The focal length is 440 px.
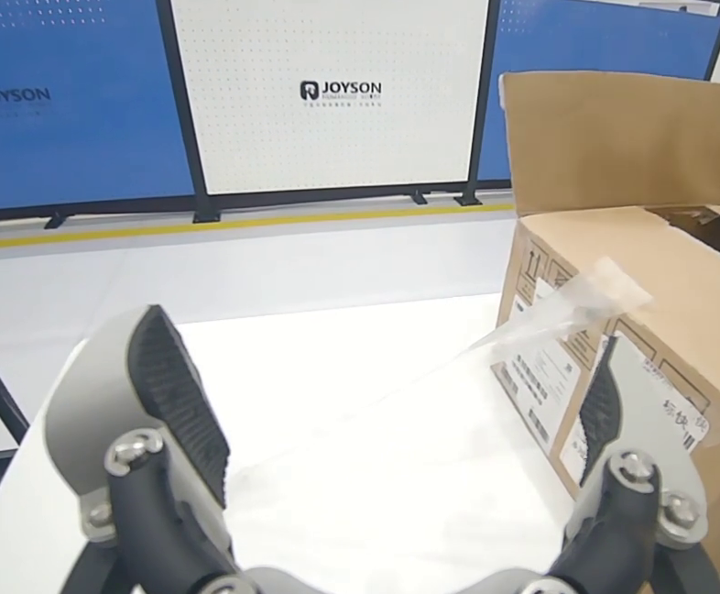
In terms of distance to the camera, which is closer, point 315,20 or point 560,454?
point 560,454

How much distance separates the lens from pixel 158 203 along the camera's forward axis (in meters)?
2.308

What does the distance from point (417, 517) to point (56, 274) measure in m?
2.111

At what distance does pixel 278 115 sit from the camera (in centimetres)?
223.3

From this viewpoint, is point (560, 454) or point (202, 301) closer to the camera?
point (560, 454)

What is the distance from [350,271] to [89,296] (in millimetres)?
1052

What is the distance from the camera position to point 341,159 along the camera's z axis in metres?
2.412

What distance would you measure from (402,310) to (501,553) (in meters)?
0.293

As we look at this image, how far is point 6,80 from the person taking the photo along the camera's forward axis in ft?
6.264

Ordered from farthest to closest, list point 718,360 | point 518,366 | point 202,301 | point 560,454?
point 202,301
point 518,366
point 560,454
point 718,360

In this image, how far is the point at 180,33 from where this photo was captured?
6.463ft

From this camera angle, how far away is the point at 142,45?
6.410 feet

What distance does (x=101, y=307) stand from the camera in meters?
1.698

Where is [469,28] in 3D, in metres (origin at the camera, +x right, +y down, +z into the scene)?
(0.541, -1.336, 2.175)

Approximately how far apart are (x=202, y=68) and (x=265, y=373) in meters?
2.063

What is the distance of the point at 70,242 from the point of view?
219.2cm

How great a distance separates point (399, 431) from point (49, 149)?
239.1 centimetres

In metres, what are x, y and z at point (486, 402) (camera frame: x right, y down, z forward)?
(0.118, 0.098, 0.396)

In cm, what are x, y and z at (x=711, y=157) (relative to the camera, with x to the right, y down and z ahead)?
(32.1, -13.0, 37.6)

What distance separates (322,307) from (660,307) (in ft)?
4.956

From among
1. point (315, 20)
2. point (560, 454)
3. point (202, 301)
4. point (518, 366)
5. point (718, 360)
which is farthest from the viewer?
point (315, 20)

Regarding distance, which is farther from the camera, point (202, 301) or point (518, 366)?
point (202, 301)

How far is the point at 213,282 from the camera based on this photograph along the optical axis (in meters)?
1.865
